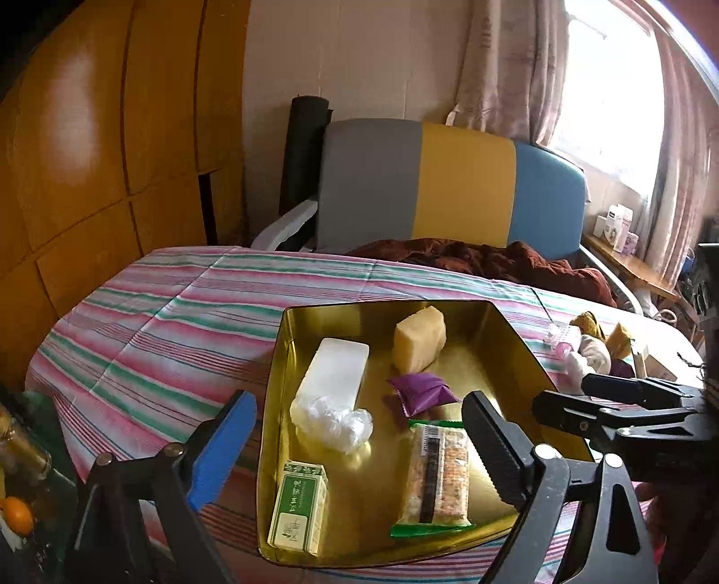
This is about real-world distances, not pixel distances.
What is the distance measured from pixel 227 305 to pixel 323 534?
0.344m

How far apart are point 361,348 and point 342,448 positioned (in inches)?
4.82

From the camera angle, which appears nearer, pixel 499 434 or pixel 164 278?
pixel 499 434

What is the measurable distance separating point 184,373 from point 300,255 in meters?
0.342

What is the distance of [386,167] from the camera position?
87.5 cm

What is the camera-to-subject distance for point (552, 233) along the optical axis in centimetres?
81.8

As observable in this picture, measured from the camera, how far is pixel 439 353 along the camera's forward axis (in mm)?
312

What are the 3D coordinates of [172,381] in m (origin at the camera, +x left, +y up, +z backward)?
(0.216, -0.081, -0.263)

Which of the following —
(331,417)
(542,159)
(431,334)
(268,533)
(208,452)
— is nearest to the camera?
(208,452)

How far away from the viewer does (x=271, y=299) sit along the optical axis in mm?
410

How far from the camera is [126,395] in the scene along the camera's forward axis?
23.1 cm

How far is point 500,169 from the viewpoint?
785 millimetres

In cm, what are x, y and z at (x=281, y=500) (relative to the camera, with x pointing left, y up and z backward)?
(5.1, -12.9, -15.1)

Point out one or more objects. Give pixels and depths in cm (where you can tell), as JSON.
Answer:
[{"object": "crumpled clear wrap", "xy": [341, 422]}, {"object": "tan sponge-like block", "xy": [419, 341], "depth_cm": 27.5}, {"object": "striped tablecloth", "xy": [148, 341], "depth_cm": 31.2}, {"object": "white block", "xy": [335, 374], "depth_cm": 27.0}, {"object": "gold tray", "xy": [516, 345], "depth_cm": 27.7}, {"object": "purple packet", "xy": [422, 392], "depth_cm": 24.8}]

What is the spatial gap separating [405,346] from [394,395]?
52mm

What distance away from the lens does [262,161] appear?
1.064 m

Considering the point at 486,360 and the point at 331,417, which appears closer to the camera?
the point at 331,417

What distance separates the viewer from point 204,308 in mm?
382
